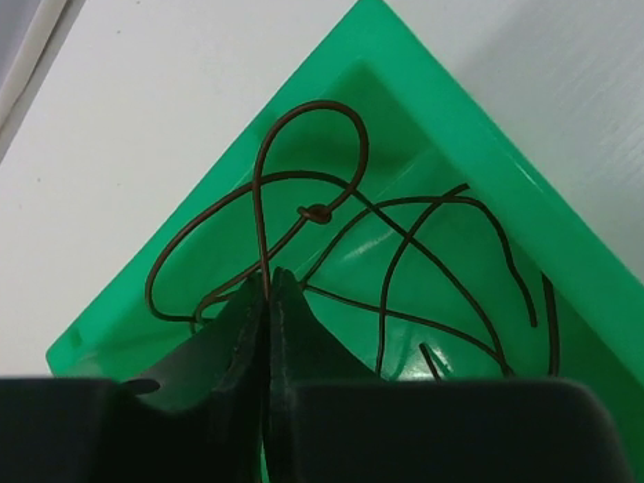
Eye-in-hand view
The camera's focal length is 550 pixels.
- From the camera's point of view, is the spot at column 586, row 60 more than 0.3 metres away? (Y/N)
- N
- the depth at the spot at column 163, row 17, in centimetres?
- 24.3 centimetres.
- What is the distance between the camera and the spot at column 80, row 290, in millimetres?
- The spot at column 80, row 290 sits about 278 millimetres away.
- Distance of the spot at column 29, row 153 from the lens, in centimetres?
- The spot at column 29, row 153 sits about 30.1 centimetres away.
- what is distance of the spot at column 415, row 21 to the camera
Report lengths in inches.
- 7.2 inches from the camera.
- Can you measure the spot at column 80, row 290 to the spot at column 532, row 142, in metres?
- Somewhere around 0.227 metres.
